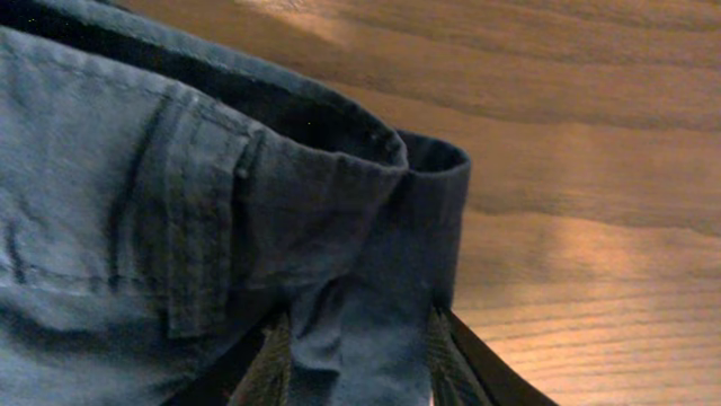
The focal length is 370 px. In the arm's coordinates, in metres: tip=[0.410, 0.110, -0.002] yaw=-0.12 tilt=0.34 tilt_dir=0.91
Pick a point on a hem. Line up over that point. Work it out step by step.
Hem: pixel (372, 282)
Where the gripper would land: (352, 325)
Offset right in the picture ≈ 0.005 m
Offset up in the picture ≈ 0.013 m
Picture right, in the arm's axes = (cos(yaw), sin(yaw)) = (cos(-0.12), sin(-0.12)) = (0.993, -0.120)
Picture up, in the arm's axes = (-sin(yaw), cos(yaw)) = (0.120, 0.993)
Move = offset right × picture right + offset up × picture up = 0.005 × (0.993, -0.120) + 0.013 × (0.120, 0.993) = (0.007, 0.012) m
Target = tip + move = (0.410, 0.110) + (0.007, 0.012) = (0.417, 0.122) m
Length of the move = √(0.007² + 0.012²) = 0.014 m
Lined up before moving (within 0.02 m)? 0.014 < 0.02, so yes
